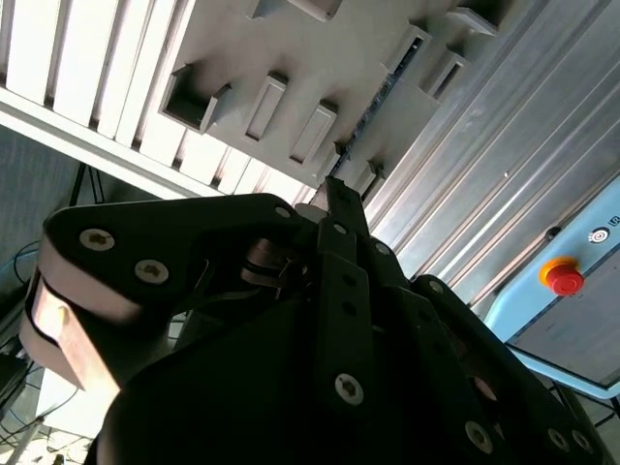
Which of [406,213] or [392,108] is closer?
[392,108]

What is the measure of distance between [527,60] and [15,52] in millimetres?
421

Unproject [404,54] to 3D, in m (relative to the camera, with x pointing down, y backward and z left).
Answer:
(-0.129, -0.281, -0.070)

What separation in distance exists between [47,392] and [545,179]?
7.268ft

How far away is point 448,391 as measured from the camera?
7.7 cm

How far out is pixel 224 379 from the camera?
0.066m

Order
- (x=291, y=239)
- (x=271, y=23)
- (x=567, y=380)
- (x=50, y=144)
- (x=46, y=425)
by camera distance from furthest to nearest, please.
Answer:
1. (x=46, y=425)
2. (x=567, y=380)
3. (x=50, y=144)
4. (x=271, y=23)
5. (x=291, y=239)

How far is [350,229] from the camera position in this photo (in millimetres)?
130

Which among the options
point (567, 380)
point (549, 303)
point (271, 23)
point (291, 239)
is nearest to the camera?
point (291, 239)

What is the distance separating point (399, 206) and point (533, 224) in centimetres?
13.8

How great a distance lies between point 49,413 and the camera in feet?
6.092

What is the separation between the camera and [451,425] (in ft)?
0.227

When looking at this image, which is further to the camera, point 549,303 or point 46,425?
point 46,425

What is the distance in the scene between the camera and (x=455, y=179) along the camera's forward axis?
36.3 centimetres

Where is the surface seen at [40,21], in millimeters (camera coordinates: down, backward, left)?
(-166, -303, 215)

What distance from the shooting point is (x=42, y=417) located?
6.159 feet

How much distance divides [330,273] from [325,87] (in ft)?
0.833

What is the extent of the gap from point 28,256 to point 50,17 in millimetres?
1518

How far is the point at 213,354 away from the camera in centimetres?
6.9

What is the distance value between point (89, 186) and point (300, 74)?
1.131 metres

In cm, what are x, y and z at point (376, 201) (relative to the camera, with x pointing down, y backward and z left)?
(-2.7, -37.9, -6.6)

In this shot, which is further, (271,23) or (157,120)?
(157,120)

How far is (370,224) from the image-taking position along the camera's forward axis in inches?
15.49
